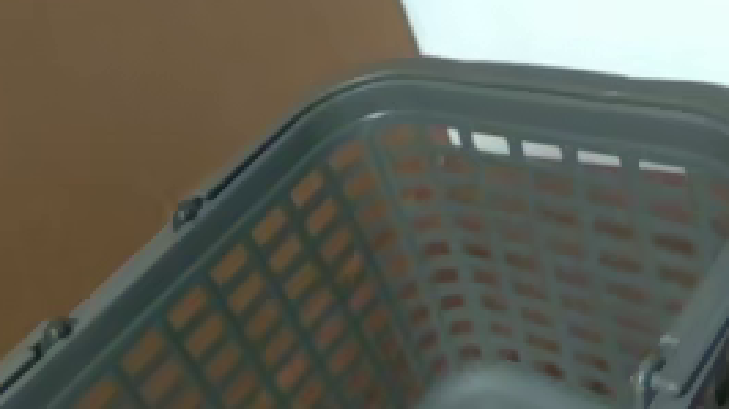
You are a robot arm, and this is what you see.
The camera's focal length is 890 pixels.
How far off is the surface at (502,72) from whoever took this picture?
51.5 centimeters

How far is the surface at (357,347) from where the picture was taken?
61.1 centimeters

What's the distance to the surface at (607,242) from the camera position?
51.7 centimeters

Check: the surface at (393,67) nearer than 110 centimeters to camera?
Yes

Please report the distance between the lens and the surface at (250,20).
71.0 centimeters

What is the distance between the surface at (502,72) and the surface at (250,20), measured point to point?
26.9 centimeters

